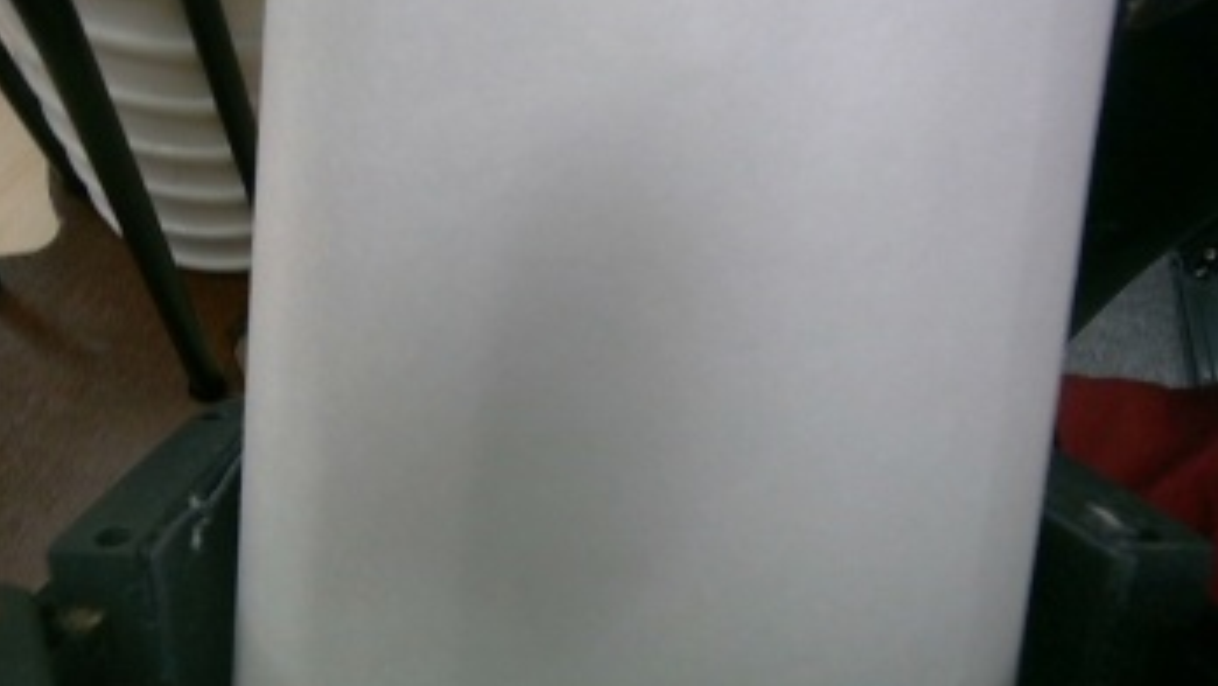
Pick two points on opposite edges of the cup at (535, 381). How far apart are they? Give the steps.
Physical span ≈ 6.6 cm
Opposite edges: (246, 381), (1055, 381)
Span in the image = 1055 − 246 = 809 px
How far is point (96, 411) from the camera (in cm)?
17.7
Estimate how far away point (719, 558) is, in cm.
5.4
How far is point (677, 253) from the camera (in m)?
0.052
